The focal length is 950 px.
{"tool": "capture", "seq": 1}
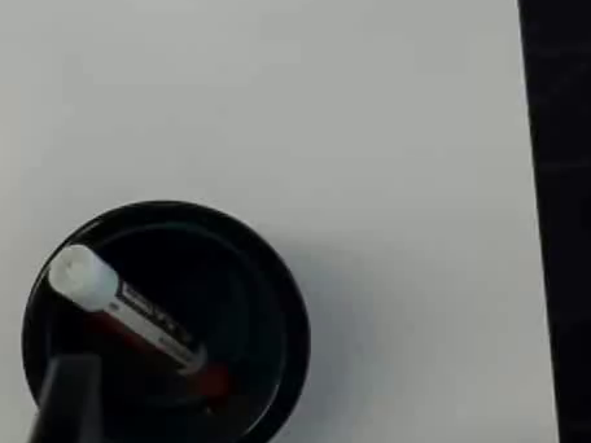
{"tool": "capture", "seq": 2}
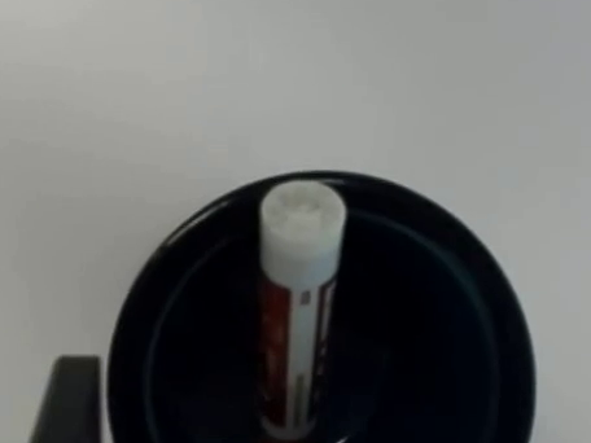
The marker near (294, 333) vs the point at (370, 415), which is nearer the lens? the marker near (294, 333)
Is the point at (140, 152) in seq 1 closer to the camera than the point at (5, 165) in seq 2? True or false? false
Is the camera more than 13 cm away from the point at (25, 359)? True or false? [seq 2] true
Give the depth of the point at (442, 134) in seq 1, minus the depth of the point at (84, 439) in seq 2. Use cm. 31.6 cm
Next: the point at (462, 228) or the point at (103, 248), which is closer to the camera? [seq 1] the point at (103, 248)
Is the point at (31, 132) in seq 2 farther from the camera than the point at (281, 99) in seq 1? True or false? false
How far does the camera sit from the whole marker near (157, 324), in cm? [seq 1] ~34.8 cm
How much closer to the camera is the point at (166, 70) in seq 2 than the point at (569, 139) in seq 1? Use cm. 97.1 cm
